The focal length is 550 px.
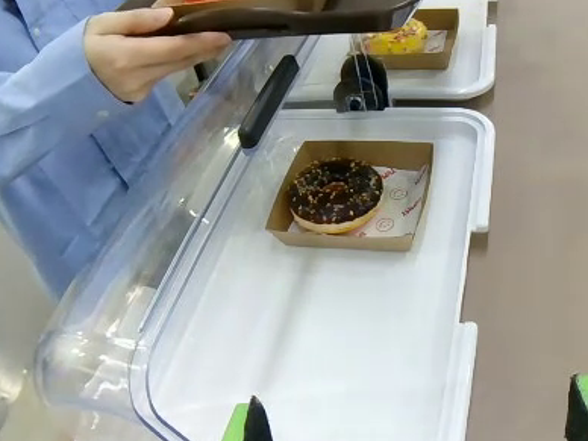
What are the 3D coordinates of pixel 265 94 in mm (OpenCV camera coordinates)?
(-19, -81, 350)

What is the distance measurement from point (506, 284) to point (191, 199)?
0.280 metres

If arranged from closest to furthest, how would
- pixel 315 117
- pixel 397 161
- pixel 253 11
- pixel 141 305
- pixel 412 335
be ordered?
pixel 141 305, pixel 253 11, pixel 412 335, pixel 397 161, pixel 315 117

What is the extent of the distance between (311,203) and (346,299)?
0.336 ft

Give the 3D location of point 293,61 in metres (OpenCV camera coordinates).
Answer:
(-0.002, -0.112, 0.378)

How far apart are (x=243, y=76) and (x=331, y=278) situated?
198 millimetres

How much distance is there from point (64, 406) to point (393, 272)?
29.6cm

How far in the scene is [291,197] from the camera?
0.540 metres

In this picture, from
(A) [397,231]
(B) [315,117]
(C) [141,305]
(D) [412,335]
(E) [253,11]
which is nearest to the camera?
(C) [141,305]

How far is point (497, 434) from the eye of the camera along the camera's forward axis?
35.5cm

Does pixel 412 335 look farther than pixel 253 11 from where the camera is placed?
Yes

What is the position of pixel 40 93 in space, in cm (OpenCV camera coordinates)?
(-19.8, -9.8, 38.8)

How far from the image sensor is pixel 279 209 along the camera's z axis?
0.531 meters

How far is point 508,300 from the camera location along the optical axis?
0.430 meters

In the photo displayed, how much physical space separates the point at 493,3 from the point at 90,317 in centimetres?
75.8

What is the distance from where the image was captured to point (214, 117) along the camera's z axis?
35.6cm

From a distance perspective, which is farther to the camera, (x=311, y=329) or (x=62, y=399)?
(x=311, y=329)

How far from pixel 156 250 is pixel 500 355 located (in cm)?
27.0

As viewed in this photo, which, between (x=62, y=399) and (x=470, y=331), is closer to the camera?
(x=62, y=399)

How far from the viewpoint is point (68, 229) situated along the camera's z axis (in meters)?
0.598

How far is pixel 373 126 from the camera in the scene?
1.976ft

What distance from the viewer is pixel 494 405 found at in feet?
1.216

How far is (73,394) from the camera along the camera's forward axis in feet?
0.945
